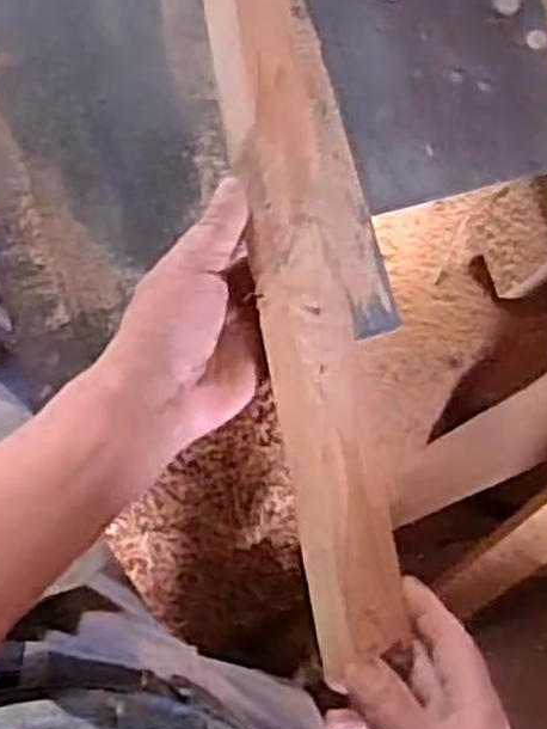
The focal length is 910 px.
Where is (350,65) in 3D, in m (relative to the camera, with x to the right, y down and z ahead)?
(0.057, -0.221, 0.664)

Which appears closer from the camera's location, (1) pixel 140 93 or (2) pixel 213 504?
(1) pixel 140 93

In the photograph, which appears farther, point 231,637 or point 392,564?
point 231,637

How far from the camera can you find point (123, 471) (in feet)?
1.414

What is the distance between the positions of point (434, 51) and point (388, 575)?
38.7 cm

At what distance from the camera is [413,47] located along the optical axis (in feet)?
2.195

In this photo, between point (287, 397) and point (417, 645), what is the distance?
0.168 m

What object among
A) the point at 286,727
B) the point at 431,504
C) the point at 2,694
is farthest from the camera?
the point at 431,504

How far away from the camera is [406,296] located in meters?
1.032

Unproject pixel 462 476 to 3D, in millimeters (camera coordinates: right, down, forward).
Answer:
(211, 124, 1013)

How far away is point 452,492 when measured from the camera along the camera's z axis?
1029 millimetres

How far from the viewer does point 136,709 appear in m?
0.425

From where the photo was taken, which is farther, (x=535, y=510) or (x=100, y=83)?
(x=535, y=510)

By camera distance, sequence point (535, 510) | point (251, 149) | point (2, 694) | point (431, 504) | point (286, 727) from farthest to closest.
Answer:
point (431, 504), point (535, 510), point (286, 727), point (251, 149), point (2, 694)

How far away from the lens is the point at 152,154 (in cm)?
64.5

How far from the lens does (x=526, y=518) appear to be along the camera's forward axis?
963mm

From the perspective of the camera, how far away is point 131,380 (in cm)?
43.3

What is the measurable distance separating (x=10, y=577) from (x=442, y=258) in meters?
0.701

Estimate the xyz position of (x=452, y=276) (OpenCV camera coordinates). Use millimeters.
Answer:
(197, -97, 998)

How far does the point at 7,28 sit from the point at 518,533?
27.79 inches

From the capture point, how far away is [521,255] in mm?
913

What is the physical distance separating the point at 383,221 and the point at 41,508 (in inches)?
27.20

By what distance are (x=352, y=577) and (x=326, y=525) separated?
3.4 centimetres
